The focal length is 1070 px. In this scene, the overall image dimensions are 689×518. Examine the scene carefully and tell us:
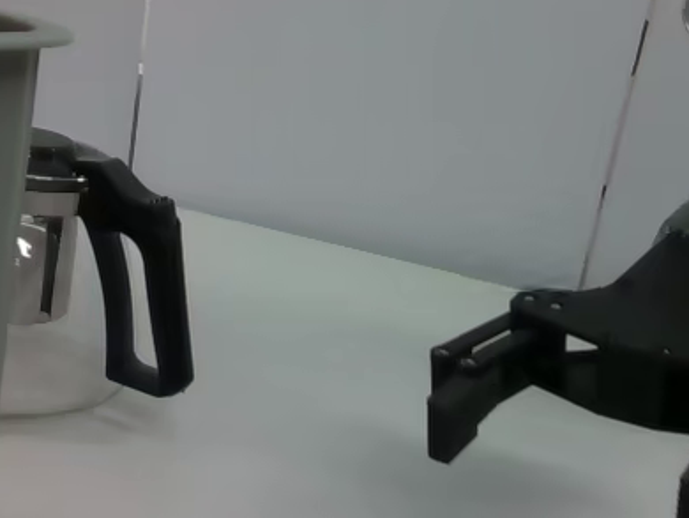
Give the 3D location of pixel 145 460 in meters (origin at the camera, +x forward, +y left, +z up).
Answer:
(0.477, 0.088, -0.090)

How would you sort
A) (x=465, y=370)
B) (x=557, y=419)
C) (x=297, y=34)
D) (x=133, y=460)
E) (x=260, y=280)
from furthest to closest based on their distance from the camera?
(x=297, y=34)
(x=260, y=280)
(x=557, y=419)
(x=133, y=460)
(x=465, y=370)

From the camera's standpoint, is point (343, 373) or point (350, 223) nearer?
point (343, 373)

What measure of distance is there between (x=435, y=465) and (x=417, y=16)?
42.0 centimetres

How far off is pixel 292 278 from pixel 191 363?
0.272 meters

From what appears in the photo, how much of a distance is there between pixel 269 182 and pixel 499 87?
20.3cm

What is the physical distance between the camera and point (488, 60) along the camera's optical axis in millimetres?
821

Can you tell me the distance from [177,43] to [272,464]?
48.6 cm

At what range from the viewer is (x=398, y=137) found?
0.852 m

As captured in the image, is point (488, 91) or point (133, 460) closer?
point (133, 460)

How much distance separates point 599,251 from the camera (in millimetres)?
831

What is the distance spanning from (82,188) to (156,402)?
122mm

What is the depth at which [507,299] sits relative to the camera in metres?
0.804

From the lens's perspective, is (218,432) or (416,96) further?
(416,96)

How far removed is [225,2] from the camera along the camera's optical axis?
0.865 m

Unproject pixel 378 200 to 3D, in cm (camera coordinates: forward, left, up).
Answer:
(86.8, -2.8, 4.7)

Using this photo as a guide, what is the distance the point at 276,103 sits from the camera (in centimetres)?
87.2

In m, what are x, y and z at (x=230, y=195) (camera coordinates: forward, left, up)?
(0.902, 0.096, 0.054)

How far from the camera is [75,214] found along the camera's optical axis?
48.2 centimetres

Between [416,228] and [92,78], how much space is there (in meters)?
0.284

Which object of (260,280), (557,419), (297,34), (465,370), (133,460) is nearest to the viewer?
(465,370)

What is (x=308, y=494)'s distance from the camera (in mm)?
472

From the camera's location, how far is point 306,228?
89.0 centimetres
